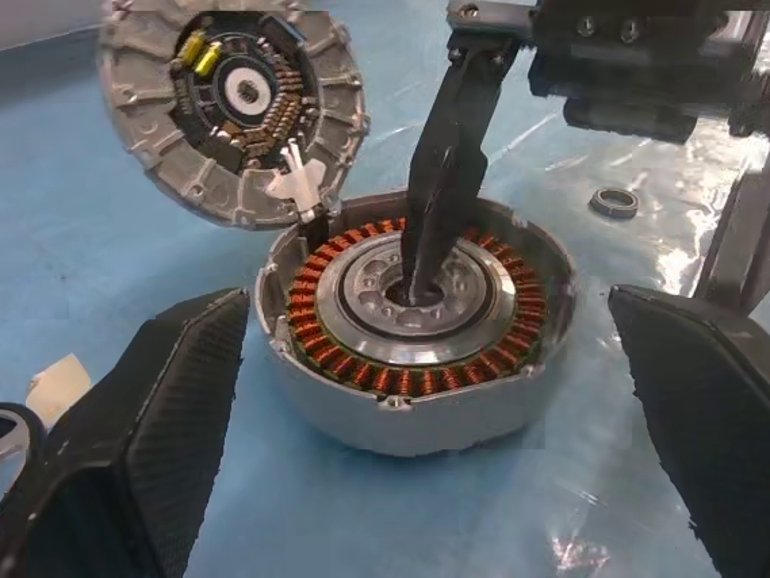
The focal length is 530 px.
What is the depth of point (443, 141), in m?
0.147
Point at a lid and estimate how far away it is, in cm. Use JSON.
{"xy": [223, 75], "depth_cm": 17.0}
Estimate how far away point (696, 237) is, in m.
0.225
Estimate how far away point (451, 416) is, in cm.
12.7
